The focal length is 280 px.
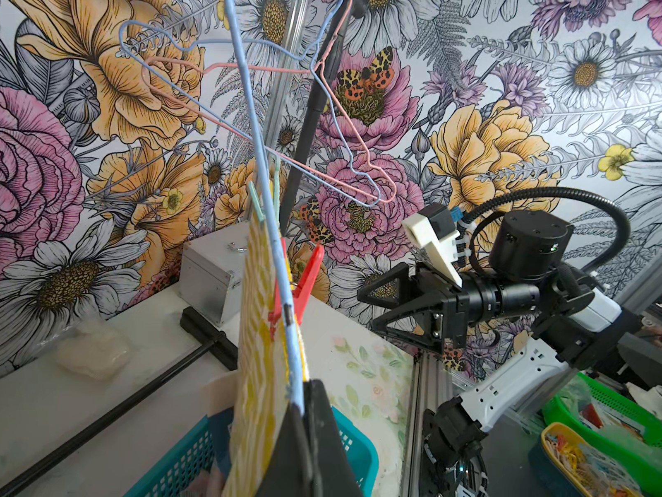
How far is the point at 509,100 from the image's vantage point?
26.49 inches

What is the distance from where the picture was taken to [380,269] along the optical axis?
0.910 meters

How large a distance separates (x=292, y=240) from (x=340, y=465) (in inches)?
37.31

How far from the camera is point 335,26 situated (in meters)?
0.361

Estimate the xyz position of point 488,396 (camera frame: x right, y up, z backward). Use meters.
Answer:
(0.305, -0.268, -0.575)

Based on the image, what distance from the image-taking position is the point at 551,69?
24.96 inches

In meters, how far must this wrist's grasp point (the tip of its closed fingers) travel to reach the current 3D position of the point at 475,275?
0.317

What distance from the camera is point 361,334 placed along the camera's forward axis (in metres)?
0.901

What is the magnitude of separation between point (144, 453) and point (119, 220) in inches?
15.99

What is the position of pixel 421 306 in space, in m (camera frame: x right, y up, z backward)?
(0.095, -0.058, -0.307)

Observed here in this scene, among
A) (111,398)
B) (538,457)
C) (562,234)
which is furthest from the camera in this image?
(538,457)

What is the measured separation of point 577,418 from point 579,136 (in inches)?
27.31

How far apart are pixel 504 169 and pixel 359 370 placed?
0.612 metres

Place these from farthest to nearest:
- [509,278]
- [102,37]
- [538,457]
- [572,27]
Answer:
1. [538,457]
2. [572,27]
3. [102,37]
4. [509,278]

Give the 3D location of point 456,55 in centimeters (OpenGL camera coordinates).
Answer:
(29.8, 43.2, -67.8)

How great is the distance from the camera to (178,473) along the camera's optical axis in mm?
392

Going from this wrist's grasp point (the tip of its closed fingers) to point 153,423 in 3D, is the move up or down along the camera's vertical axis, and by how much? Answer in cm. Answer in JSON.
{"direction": "down", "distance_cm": 24.7}

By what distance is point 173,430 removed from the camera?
0.493 meters

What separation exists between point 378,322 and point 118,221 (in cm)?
55.7

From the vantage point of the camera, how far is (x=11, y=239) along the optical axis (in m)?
0.392

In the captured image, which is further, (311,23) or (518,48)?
(311,23)

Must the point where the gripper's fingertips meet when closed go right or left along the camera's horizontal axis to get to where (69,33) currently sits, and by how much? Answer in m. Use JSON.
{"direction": "left", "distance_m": 0.359}

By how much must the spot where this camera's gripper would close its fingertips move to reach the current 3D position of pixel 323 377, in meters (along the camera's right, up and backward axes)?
(-0.016, -0.255, -0.613)

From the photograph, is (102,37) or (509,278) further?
(102,37)

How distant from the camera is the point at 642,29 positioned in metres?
0.576

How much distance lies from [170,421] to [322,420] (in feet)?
1.894

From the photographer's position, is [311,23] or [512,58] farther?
[311,23]
